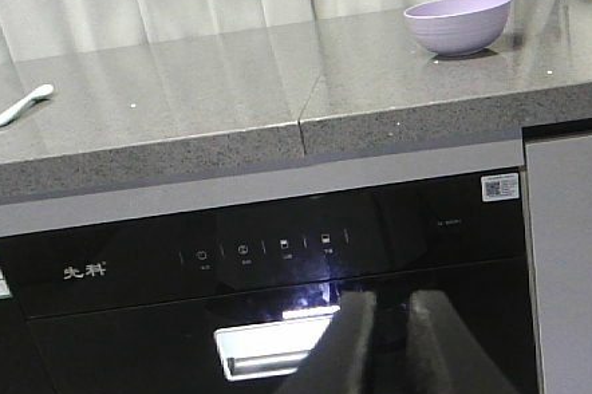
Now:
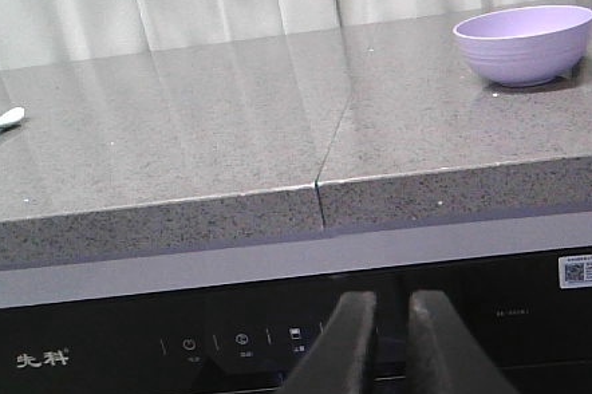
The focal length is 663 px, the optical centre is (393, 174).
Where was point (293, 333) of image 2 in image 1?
[283, 243]
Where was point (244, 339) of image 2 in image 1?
[244, 250]
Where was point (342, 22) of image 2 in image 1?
[316, 15]
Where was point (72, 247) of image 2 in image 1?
[114, 174]
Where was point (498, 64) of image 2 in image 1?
[437, 38]
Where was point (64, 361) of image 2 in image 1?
[102, 272]
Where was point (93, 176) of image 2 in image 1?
[124, 126]
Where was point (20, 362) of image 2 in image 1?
[67, 274]
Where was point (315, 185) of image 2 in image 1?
[298, 122]
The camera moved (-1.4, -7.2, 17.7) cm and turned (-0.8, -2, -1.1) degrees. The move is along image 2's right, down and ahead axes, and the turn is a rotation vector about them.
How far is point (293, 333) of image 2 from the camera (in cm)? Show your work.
Match in image 1: (283, 243)
Lens distortion: small
Without the rotation = (283, 243) rotated by (0.8, 2, 1.1) degrees = (306, 231)
Disparity in y = 231 - 333 = -102 px
Pixels from centre = 231 - 174 = 57 px
Depth = (focal length × move down - pixels from centre × move ahead) / disparity = (663 × (-7.2) - 57 × 17.7) / (-102) = (-4773.6 - 1008.9) / (-102) = -5782.5 / (-102) = 56.7 cm
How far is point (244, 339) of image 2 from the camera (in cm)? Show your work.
Match in image 1: (244, 250)
Lens distortion: small
Without the rotation = (244, 250) rotated by (0.8, 2, 1.1) degrees = (267, 237)
Disparity in y = 237 - 339 = -102 px
Pixels from centre = 237 - 174 = 63 px
Depth = (focal length × move down - pixels from centre × move ahead) / disparity = (663 × (-7.2) - 63 × 17.7) / (-102) = (-4773.6 - 1115.1) / (-102) = -5888.7 / (-102) = 57.7 cm
